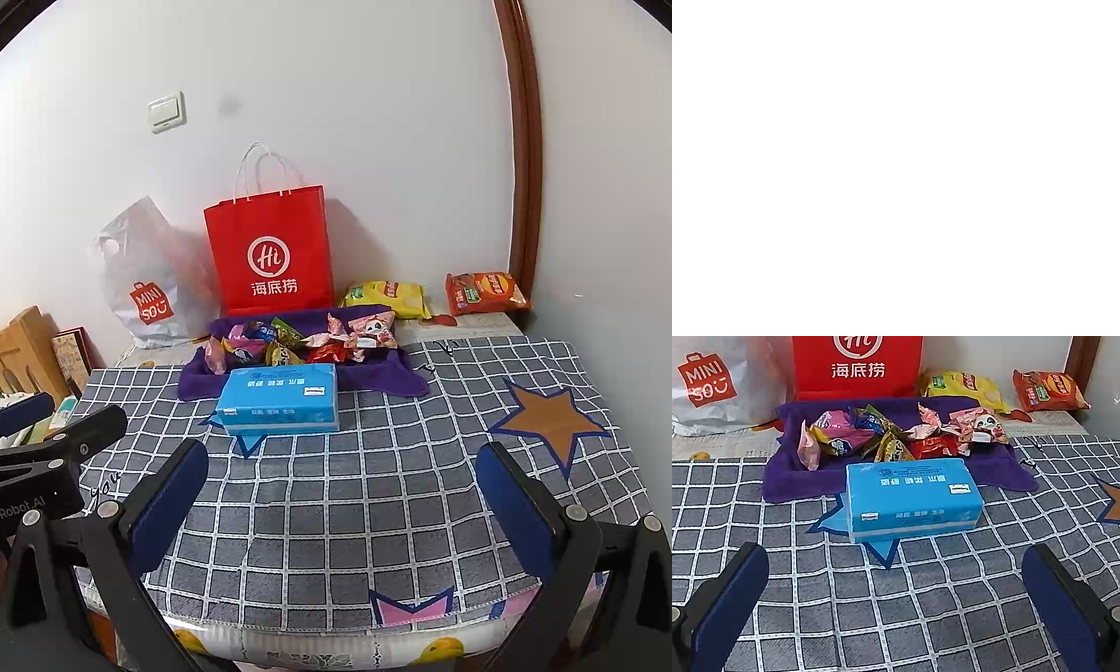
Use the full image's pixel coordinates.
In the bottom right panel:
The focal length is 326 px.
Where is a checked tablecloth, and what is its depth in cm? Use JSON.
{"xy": [848, 617], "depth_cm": 29.6}
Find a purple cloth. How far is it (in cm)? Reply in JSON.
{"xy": [796, 477], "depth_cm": 41.3}
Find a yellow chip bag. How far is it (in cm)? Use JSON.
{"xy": [965, 388], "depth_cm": 65.6}
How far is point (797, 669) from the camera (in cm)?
24.3
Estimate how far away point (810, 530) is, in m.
0.39
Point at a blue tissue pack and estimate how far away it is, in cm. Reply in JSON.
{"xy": [912, 498], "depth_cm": 36.5}
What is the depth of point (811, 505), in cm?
41.9
